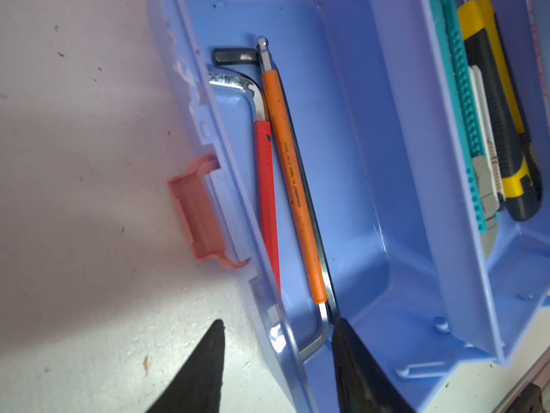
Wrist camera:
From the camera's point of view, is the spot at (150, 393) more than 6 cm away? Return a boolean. true
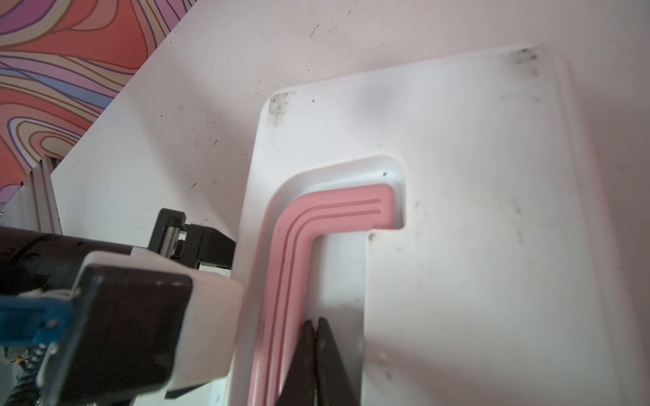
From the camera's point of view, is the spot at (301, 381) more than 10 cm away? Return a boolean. false
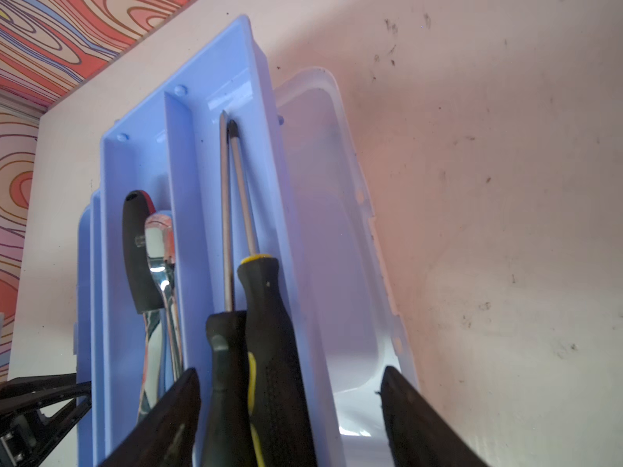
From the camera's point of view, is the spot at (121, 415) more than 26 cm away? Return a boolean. false
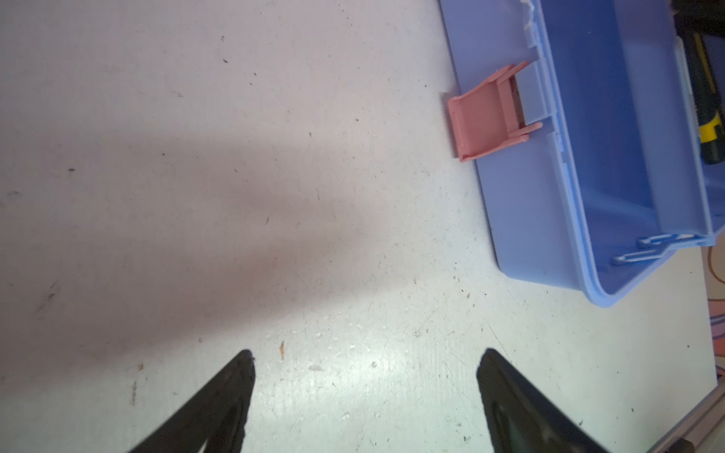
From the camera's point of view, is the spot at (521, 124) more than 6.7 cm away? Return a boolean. true
